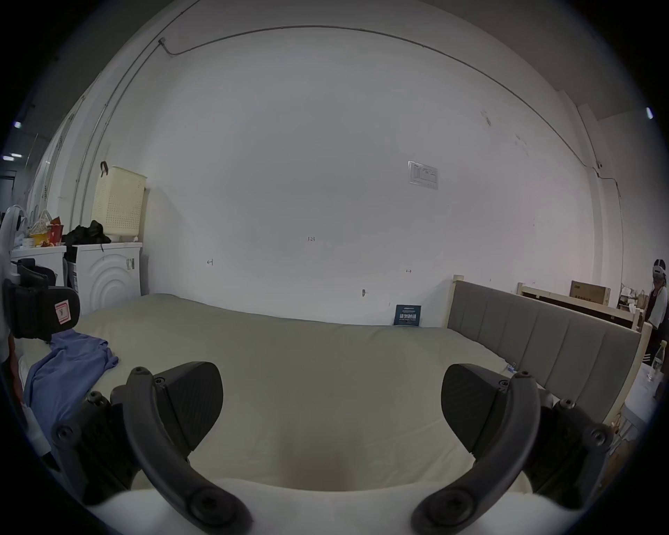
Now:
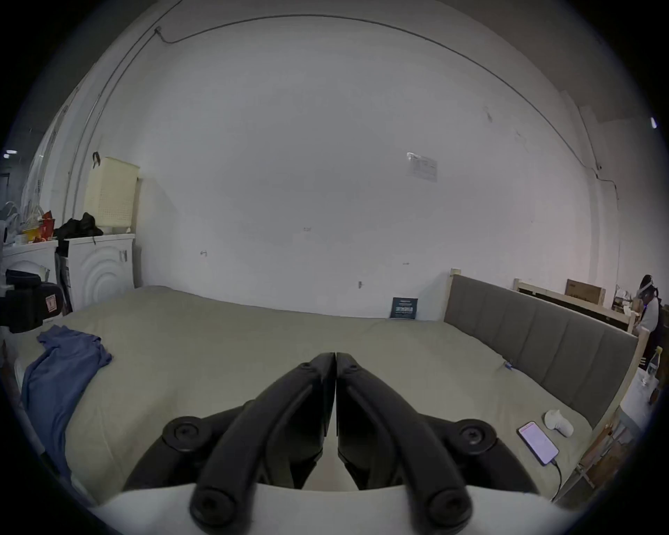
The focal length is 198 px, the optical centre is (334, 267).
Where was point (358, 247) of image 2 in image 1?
[361, 255]
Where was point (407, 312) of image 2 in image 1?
[410, 319]
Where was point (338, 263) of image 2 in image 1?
[342, 271]
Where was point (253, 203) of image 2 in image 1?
[257, 213]
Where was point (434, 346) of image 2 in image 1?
[437, 352]
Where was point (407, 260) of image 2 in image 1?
[409, 267]
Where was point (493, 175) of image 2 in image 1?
[494, 180]
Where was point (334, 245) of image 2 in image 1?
[337, 254]
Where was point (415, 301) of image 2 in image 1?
[418, 308]
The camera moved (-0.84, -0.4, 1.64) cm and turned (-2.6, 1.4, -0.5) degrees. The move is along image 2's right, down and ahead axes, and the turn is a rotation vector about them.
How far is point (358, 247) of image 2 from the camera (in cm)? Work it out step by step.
Match in image 1: (361, 255)
Lens distortion: small
With the camera's turn undone = (361, 255) rotated by (2.6, -1.4, 0.5) degrees = (356, 246)
Disparity in x = 356 - 358 = -2 px, too small to triangulate
Depth ≈ 111.7 cm
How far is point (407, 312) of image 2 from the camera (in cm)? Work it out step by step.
Match in image 1: (410, 319)
Lens distortion: small
With the camera's turn undone = (410, 319) rotated by (2.6, -1.4, 0.5) degrees = (403, 310)
Disparity in x = 403 - 407 = -4 px, too small to triangulate
Depth ≈ 119.0 cm
